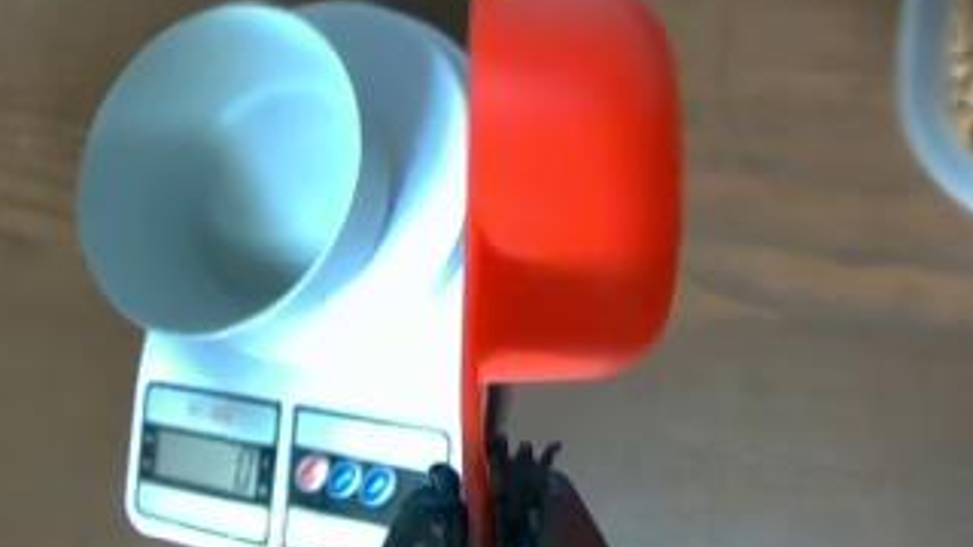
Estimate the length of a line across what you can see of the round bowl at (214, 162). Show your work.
True span ≈ 11.5 cm
Edge pixels: (220, 7), (220, 329)
Apparent span = 329 − 7 = 322 px
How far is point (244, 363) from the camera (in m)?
0.391
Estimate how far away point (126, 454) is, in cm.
43.3
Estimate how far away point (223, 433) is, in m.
0.391
